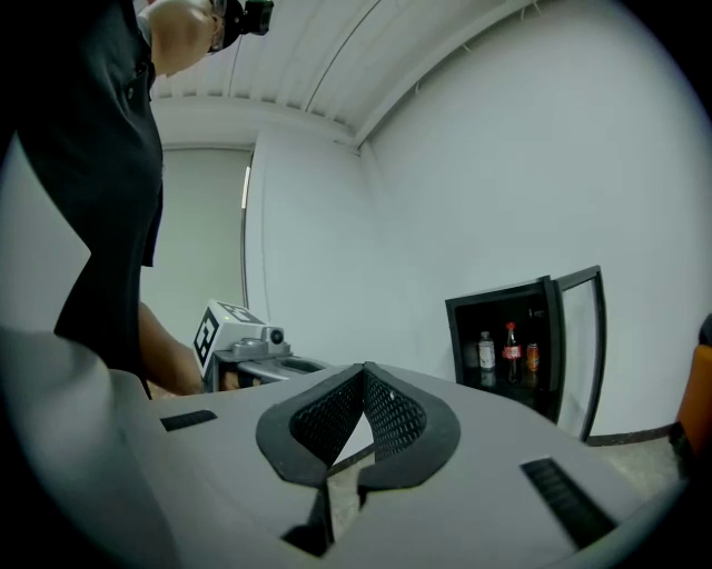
**Does the spot at x=418, y=146 appear deeper in the image than the spot at x=251, y=189?
A. No
B. Yes**
B. Yes

**What distance separates the spot at x=367, y=247 from the camera?
A. 451 centimeters
B. 127 centimeters
C. 295 centimeters
D. 194 centimeters**
B. 127 centimeters

**What's the distance to the spot at x=342, y=243 from the camera position?
A. 65 centimeters
B. 115 centimeters
C. 361 centimeters
D. 204 centimeters**
B. 115 centimeters

**From where this photo was taken, how far away is the spot at x=361, y=151?
A. 98 centimeters
B. 152 centimeters**
B. 152 centimeters

**What depth does the camera see the spot at x=388, y=360 at?
A. 71 centimeters
B. 113 centimeters**
B. 113 centimeters

**In this photo, does the spot at x=336, y=288 lie less than 200 centimeters from the point the shot was taken from?
A. No
B. Yes**
B. Yes

